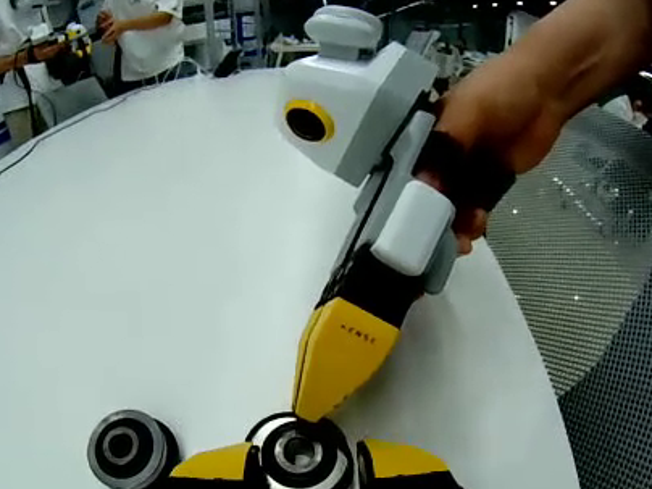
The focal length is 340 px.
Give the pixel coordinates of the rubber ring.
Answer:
[276,431]

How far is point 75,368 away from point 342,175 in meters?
0.204

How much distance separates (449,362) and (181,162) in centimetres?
40.3

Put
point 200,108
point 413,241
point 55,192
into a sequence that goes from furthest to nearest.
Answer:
point 200,108 > point 55,192 > point 413,241

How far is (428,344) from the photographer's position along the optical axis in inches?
7.49

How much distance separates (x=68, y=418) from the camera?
13.3 cm

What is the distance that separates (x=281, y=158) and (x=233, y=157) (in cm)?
6.6

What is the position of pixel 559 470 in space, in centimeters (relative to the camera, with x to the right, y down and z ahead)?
(12.5, 11.0, 11.7)

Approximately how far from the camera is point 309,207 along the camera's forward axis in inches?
12.48

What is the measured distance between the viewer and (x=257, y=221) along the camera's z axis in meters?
0.296

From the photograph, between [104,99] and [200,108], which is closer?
[200,108]

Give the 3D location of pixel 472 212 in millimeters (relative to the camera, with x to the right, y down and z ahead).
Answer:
(80, -19, 176)

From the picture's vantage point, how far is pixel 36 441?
116mm

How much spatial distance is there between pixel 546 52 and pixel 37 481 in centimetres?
35.9

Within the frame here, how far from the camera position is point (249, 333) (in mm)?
195

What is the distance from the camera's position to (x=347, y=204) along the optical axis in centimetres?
32.4

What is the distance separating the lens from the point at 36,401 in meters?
0.138

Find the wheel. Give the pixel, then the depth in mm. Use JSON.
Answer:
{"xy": [299, 459], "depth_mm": 119}

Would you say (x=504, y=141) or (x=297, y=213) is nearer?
(x=504, y=141)
